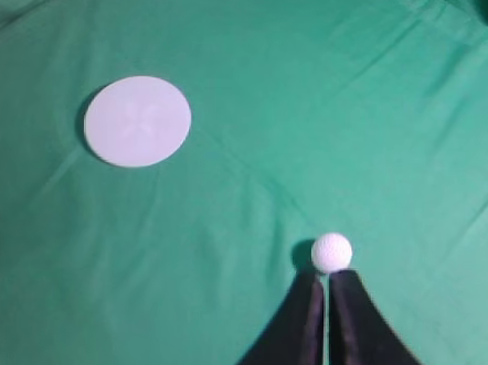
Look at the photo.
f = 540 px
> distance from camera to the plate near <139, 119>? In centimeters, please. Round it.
65 cm
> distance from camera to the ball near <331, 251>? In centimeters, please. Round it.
53 cm
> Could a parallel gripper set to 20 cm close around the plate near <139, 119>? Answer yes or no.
Yes
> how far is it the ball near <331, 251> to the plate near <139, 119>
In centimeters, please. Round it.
29 cm
